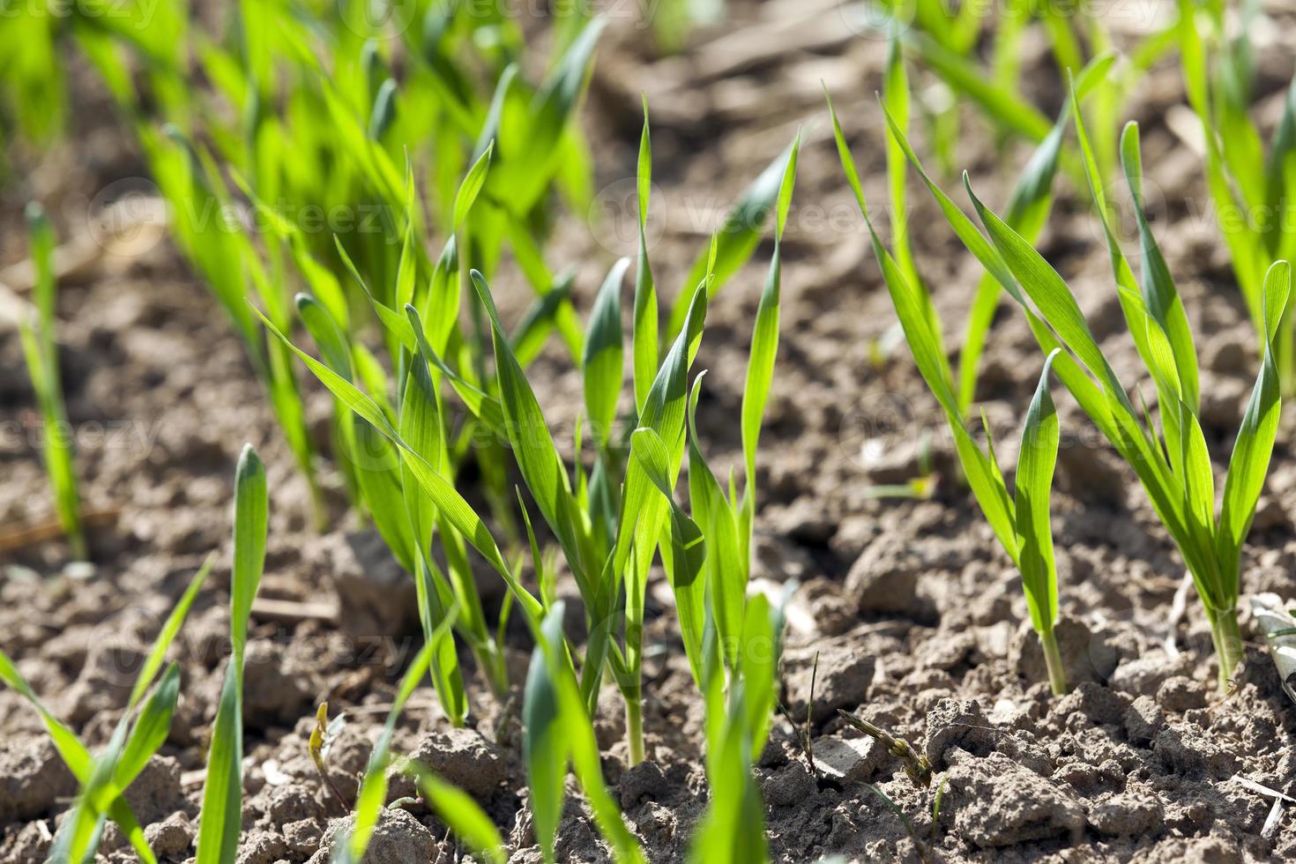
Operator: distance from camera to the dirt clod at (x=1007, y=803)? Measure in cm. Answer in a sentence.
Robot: The z-distance from the camera to the dirt clod at (x=1007, y=803) is 31.1 centimetres.
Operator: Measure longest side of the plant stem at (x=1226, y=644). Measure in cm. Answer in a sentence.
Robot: The estimate for the length of the plant stem at (x=1226, y=644) is 1.5 centimetres.
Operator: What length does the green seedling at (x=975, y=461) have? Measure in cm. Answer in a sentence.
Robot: The maximum extent of the green seedling at (x=975, y=461) is roughly 11.3 centimetres.
